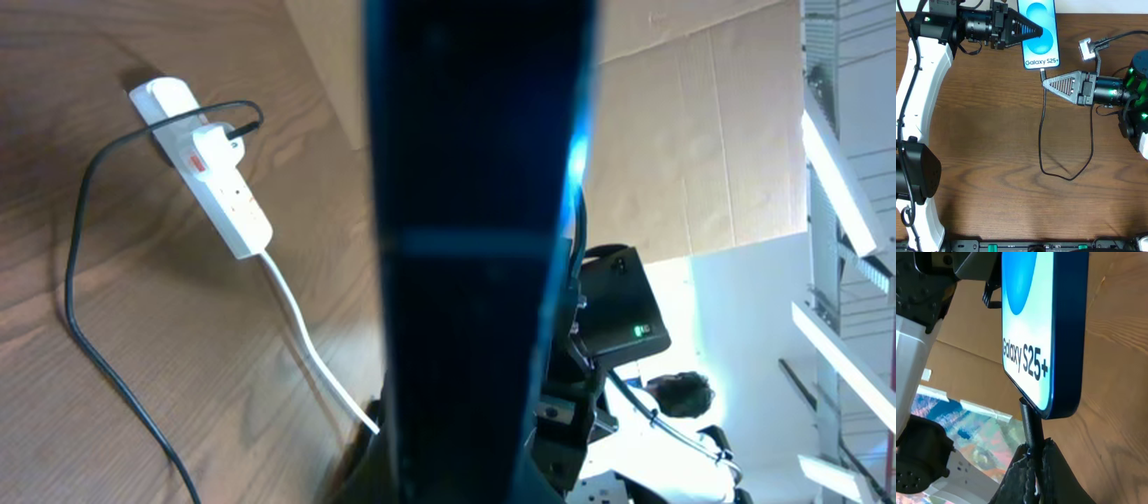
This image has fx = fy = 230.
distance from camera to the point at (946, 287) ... 22.1 centimeters
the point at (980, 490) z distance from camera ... 37.9 centimeters
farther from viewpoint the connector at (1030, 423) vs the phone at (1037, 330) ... the connector
